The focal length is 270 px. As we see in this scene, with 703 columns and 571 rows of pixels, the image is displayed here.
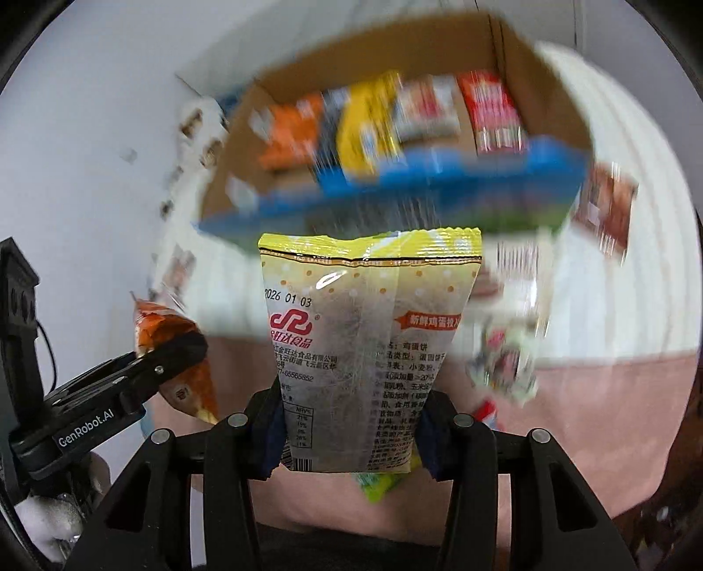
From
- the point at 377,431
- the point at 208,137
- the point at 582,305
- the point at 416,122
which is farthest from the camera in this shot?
the point at 208,137

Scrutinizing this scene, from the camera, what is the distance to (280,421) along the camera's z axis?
3.48 inches

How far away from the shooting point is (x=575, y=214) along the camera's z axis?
16.4 centimetres

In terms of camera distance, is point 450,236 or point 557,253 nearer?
point 450,236

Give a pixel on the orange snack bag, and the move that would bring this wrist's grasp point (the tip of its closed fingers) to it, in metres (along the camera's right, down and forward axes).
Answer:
[159,326], offset (-0.132, -0.017, 0.025)

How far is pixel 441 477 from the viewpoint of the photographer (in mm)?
64

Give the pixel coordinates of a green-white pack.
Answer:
[510, 355]

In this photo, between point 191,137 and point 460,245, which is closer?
point 460,245

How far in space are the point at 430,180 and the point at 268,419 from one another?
0.138m

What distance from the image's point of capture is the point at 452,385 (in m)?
0.203

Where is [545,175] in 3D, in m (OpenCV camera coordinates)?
(0.106, -0.066, 0.107)

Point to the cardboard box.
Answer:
[539,74]

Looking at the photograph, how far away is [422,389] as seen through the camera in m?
0.087

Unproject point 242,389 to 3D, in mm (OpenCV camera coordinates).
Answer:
(-140, 121, 325)

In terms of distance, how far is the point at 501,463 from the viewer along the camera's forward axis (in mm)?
61

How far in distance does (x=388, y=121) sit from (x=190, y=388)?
305 mm

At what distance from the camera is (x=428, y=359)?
0.272ft

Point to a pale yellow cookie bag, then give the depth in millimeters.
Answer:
[364,334], 81 millimeters

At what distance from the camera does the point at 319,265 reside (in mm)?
77

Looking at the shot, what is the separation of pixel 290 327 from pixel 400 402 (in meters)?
0.045

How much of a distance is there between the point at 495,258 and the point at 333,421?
0.176m

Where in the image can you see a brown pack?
[606,207]
